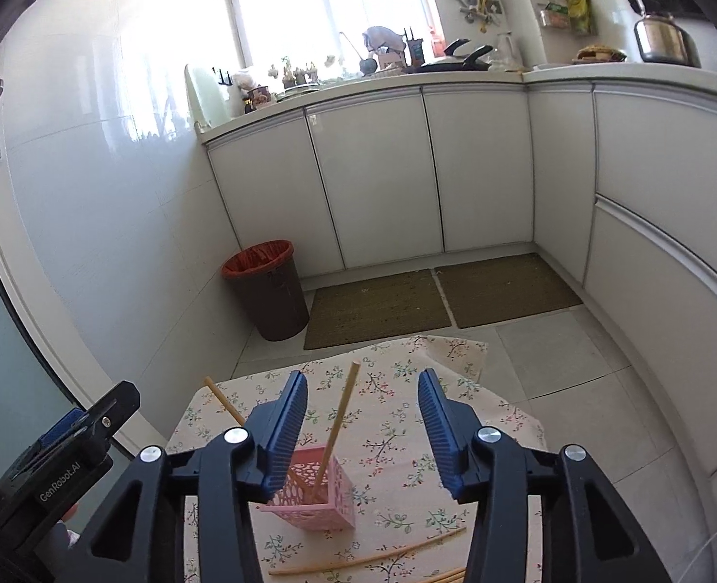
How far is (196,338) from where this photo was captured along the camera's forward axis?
0.793m

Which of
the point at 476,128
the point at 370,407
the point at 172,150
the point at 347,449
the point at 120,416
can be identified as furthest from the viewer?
the point at 476,128

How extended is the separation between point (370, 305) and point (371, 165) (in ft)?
1.669

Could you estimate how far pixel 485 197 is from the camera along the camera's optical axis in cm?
102.9

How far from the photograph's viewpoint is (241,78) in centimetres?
118.6

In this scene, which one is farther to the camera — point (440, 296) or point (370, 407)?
point (440, 296)

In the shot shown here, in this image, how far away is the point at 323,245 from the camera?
1.164 metres

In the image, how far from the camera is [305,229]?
44.28 inches

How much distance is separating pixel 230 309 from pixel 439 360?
790mm

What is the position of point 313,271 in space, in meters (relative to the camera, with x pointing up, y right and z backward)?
(0.083, -0.185, -1.229)

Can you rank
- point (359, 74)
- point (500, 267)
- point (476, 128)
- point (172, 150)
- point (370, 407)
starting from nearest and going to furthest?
point (370, 407), point (172, 150), point (476, 128), point (500, 267), point (359, 74)

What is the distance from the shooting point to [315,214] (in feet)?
3.575

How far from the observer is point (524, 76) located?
0.729 metres

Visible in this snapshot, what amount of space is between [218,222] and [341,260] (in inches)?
20.06

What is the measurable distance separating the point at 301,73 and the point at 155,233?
1.190 metres

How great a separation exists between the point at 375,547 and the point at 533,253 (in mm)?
1273

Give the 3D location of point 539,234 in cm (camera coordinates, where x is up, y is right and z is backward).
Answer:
(23.8, 73.3, -104.0)

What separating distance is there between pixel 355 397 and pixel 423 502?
19.7cm

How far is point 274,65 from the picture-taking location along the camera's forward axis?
1231 mm

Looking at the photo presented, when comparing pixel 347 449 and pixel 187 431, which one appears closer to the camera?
pixel 347 449

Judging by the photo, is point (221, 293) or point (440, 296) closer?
point (221, 293)

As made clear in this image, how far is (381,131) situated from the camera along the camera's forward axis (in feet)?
3.007

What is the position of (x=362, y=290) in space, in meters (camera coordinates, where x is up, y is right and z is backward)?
(0.006, 0.015, -1.215)
